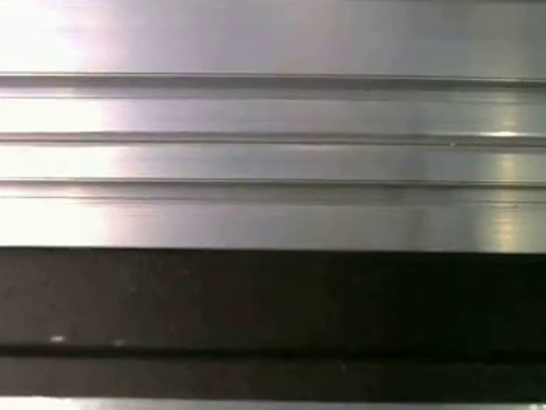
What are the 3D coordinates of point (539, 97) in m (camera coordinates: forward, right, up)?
(0.233, 0.103, 0.041)

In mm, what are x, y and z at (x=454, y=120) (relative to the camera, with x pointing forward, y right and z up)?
(233, 70, 33)

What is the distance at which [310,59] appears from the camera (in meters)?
0.23

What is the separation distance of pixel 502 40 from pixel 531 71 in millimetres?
16

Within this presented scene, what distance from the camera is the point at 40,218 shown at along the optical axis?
0.772 feet

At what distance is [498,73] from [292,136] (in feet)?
0.27

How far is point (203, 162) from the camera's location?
236 mm

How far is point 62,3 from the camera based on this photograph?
23.9 cm

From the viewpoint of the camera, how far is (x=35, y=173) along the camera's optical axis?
0.777 ft

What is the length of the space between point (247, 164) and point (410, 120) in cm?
6.5

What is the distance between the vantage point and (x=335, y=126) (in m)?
0.23

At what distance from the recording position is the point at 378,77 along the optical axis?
23.3cm

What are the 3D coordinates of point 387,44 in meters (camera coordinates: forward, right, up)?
(0.234, 0.044, 0.061)

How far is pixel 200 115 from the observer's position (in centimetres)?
23.6

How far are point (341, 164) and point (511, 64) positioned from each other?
76mm

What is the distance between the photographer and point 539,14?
23.4 centimetres

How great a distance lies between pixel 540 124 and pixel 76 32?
18.2cm

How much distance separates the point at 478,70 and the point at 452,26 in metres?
0.02
